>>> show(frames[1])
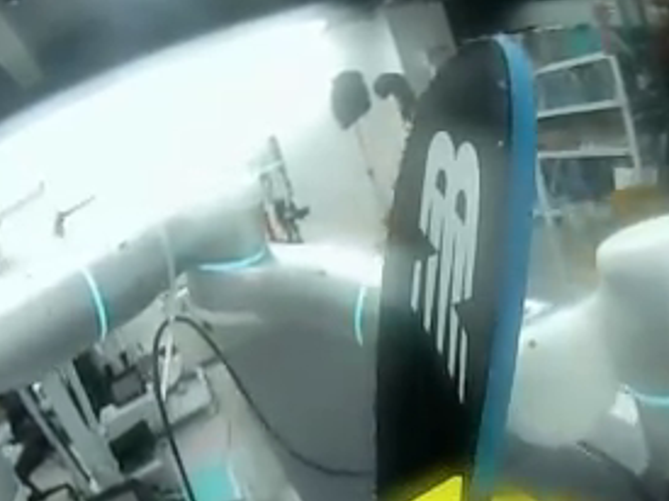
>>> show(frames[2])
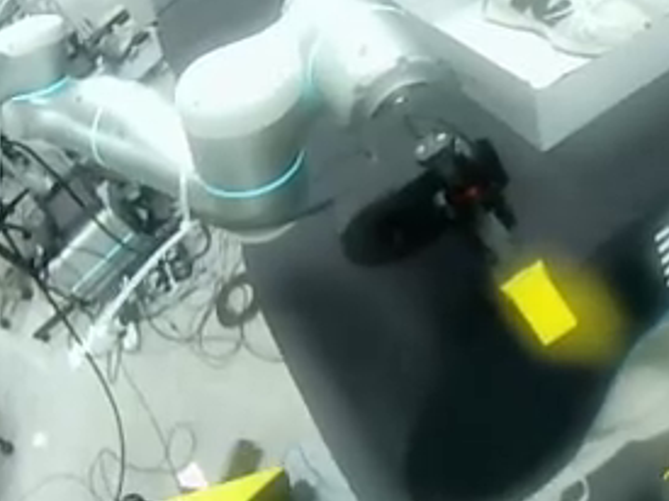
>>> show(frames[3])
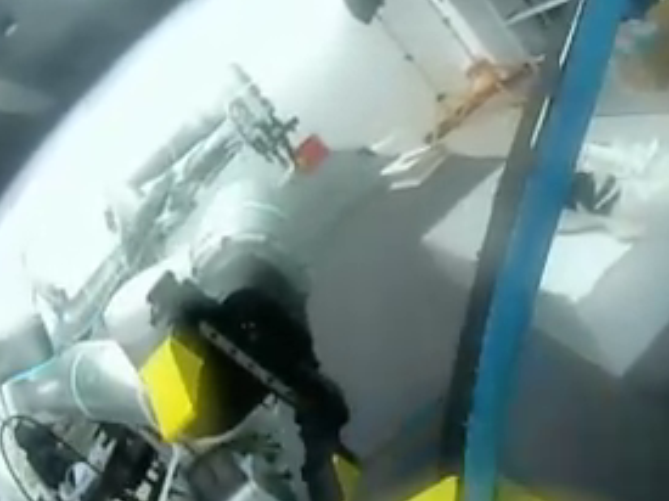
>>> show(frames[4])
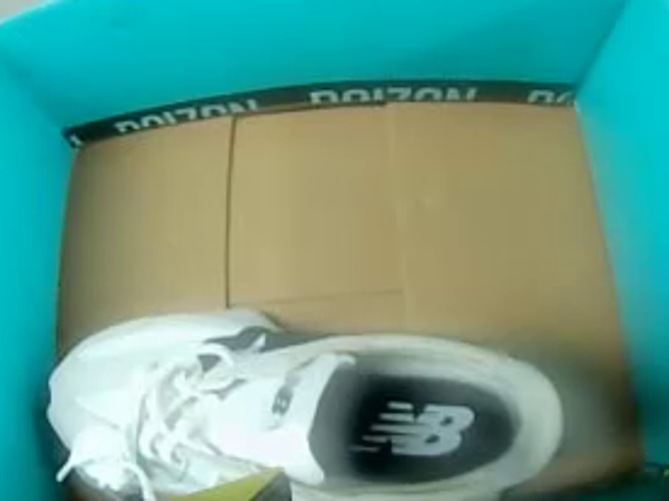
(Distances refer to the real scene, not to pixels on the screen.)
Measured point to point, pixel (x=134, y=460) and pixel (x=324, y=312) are fifteen centimetres apart.
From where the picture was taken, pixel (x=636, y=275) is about twenty-seven centimetres away.
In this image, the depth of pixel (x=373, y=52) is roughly thirty-one centimetres.
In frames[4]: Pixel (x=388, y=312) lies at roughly thirty-one centimetres from the camera.
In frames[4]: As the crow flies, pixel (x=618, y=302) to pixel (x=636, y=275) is three centimetres.
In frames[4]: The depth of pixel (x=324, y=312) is thirty-two centimetres.
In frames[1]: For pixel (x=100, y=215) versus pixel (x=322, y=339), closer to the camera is pixel (x=322, y=339).
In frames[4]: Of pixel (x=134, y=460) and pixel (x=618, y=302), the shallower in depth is pixel (x=134, y=460).
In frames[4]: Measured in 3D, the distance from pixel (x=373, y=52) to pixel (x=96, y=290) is twenty-five centimetres.
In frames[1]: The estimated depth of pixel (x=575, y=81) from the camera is three hundred forty-eight centimetres.
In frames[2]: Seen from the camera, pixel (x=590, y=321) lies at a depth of twenty-three centimetres.
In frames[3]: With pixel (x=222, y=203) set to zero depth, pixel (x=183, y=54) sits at three hundred seventy-six centimetres.
